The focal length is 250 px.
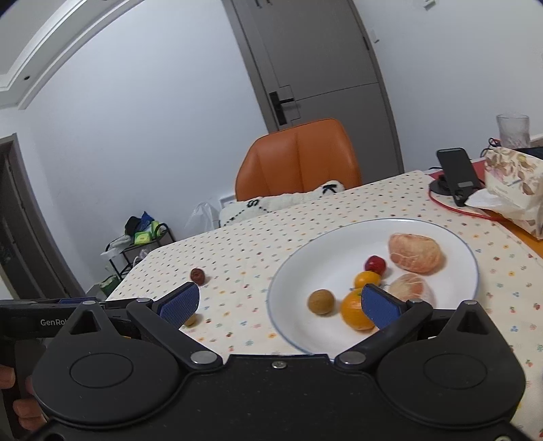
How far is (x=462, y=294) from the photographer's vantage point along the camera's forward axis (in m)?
0.16

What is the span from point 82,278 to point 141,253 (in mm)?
1161

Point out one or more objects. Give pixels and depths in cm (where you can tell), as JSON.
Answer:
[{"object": "peeled citrus", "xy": [415, 253], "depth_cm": 23.1}, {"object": "red fruit", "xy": [376, 264], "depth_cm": 24.7}, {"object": "glass", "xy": [512, 130]}, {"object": "brown fruit", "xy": [321, 301], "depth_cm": 22.7}, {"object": "white plate", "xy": [305, 265], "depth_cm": 28.8}, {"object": "stand", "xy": [456, 174], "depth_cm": 34.1}]

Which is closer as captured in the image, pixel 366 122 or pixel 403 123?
pixel 403 123

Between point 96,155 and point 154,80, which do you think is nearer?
point 154,80

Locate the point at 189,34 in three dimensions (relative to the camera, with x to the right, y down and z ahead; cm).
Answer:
(-63.8, -134.6, 133.3)

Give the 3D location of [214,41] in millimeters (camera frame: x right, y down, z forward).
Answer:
(-442, -1257, 1366)

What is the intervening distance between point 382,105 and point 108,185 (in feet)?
7.34

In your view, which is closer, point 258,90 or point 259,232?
point 259,232

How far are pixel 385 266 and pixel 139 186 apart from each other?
2.00 metres

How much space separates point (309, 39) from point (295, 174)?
116.8 cm

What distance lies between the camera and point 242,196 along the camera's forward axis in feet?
2.97

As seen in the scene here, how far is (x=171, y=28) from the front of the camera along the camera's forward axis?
1305 mm

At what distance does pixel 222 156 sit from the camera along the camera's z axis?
169.9cm

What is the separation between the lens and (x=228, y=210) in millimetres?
893

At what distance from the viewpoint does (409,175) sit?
0.50 metres

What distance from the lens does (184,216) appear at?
6.157 ft

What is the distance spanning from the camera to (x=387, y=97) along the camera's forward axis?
147.6 centimetres
